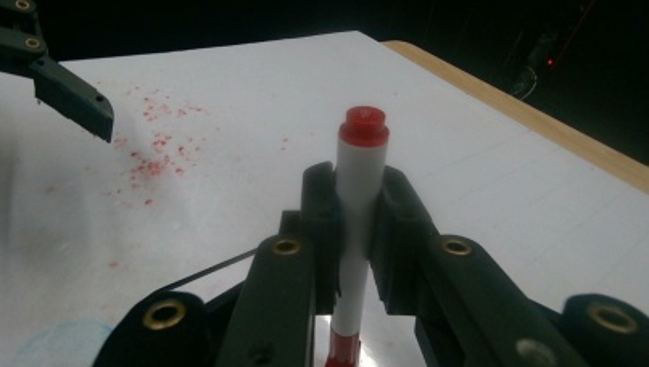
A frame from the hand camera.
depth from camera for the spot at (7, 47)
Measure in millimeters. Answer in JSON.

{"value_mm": 146}

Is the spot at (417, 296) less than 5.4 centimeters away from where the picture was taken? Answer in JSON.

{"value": false}

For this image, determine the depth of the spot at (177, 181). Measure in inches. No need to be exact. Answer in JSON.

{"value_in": 9}

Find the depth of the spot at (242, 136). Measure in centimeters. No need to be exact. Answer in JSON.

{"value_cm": 27}

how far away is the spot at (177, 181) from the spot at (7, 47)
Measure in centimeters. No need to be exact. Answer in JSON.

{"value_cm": 10}

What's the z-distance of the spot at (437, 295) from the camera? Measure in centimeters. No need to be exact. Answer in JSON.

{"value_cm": 7}

